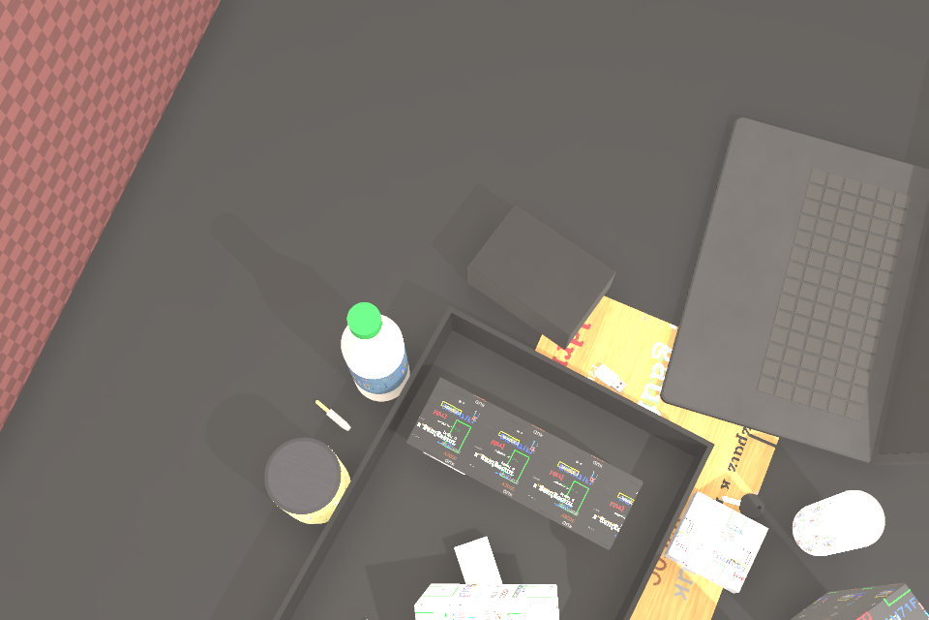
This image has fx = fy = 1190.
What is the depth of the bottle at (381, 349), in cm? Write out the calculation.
Actual size ≈ 5.8 cm
Endpoints: (344, 359), (403, 344)
Size in pixels = √((403 − 344)² + (359 − 344)²) = 61 px
Distance = focal length × actual size ÷ size in pixels = 1190 × 5.8 ÷ 61 = 113.1 cm
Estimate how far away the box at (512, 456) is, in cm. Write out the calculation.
Actual size ≈ 22.1 cm
Endpoints: (422, 409), (626, 515)
Size in pixels = √((626 − 422)² + (515 − 409)²) = 230 px
Distance = focal length × actual size ÷ size in pixels = 1190 × 22.1 ÷ 230 = 114.3 cm
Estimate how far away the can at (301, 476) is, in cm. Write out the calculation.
Actual size ≈ 7.8 cm
Endpoints: (269, 458), (340, 498)
Size in pixels = √((340 − 269)² + (498 − 458)²) = 81 px
Distance = focal length × actual size ÷ size in pixels = 1190 × 7.8 ÷ 81 = 114.6 cm
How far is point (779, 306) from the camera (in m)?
1.278
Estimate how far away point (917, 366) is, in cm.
122.1
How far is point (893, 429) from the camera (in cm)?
121.9
